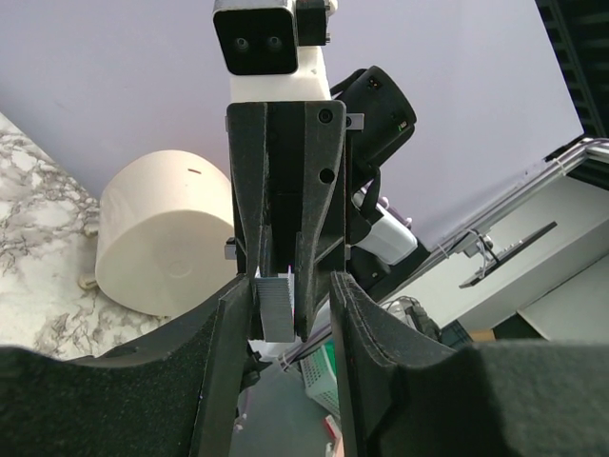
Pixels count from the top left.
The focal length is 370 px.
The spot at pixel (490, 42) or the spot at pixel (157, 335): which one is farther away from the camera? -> the spot at pixel (490, 42)
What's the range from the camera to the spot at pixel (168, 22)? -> 69.4 cm
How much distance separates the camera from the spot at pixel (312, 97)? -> 21.9 cm
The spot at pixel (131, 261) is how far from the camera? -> 56.0 cm
